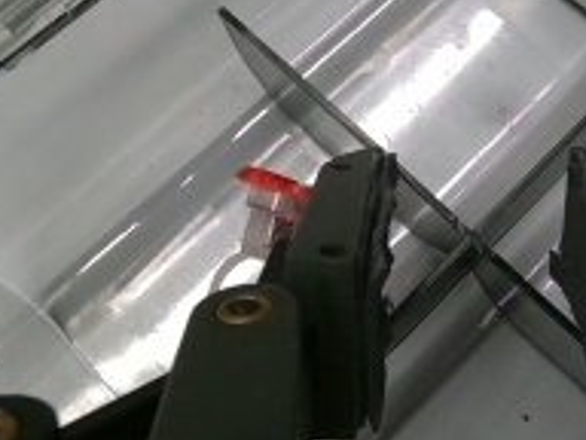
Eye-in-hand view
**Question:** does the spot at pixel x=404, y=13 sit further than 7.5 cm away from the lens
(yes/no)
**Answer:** yes

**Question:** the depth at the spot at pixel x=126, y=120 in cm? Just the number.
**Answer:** 14.5

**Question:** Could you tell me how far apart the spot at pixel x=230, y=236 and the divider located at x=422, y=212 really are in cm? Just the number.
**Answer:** 4.0

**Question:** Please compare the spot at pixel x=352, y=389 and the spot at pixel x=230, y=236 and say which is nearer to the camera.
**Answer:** spot at pixel x=352, y=389

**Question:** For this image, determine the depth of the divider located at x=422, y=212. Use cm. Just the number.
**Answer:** 11.0

